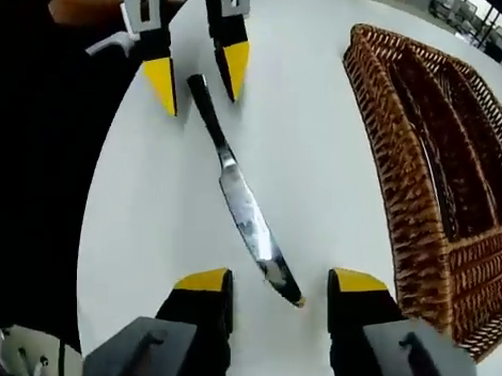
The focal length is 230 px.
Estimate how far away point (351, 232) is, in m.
0.153
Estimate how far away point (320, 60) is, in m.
0.251
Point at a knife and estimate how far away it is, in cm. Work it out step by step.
Location: (238, 199)
Edge pixels: (225, 200), (250, 189)
Size in the image = √((250 - 225)² + (200 - 189)²) = 27 px
Actual size ≈ 1.9 cm
Depth = focal length · actual size / size in the image = 230 · 1.9 / 27 = 16.2 cm
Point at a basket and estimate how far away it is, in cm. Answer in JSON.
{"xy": [456, 167], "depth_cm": 16.7}
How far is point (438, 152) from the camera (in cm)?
19.2
